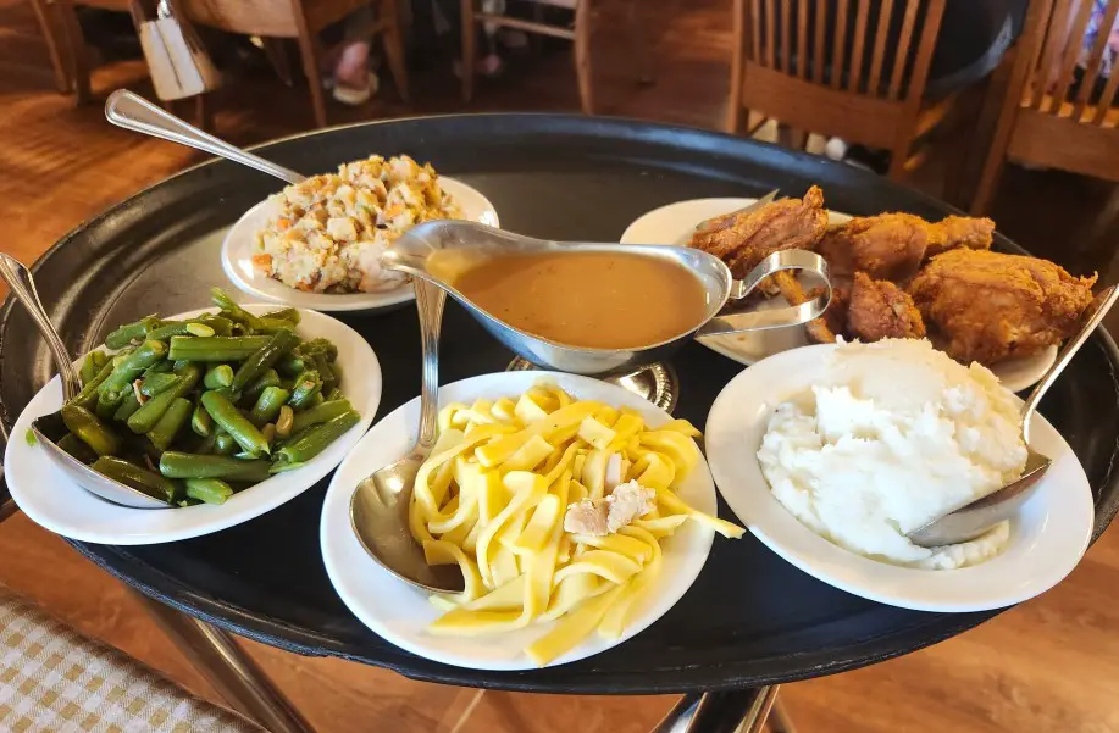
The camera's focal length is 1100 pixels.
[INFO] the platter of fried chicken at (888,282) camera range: 598 mm
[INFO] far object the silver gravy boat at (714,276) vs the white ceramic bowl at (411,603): the silver gravy boat
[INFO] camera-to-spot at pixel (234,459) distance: 515 mm
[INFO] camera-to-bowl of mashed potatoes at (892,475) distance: 473 mm
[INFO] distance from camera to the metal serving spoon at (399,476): 507 mm
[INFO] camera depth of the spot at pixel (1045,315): 573 mm
